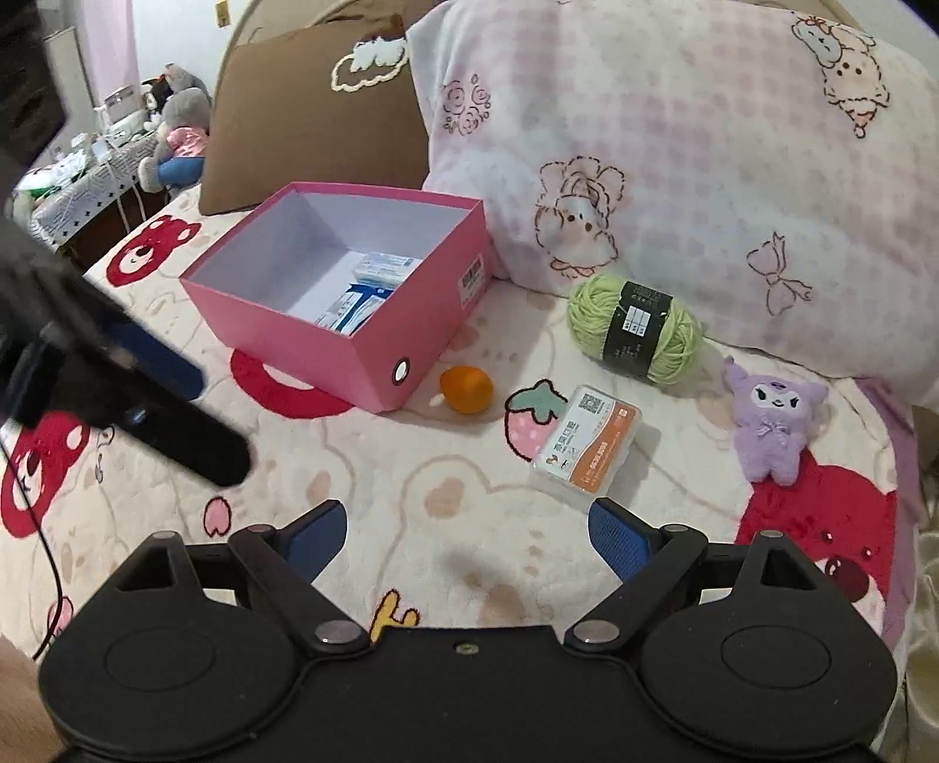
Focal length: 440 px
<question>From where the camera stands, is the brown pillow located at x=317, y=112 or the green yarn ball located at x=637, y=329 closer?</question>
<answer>The green yarn ball is closer.</answer>
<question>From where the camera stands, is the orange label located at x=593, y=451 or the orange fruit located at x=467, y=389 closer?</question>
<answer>The orange label is closer.</answer>
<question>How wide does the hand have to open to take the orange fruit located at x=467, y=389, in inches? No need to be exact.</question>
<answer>2 in wide.</answer>
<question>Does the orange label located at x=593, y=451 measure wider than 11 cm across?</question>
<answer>No.</answer>
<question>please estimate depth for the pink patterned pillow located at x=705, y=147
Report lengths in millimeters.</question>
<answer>I'd estimate 312 mm.</answer>
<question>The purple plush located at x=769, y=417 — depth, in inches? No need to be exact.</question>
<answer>It's about 12 in away.</answer>
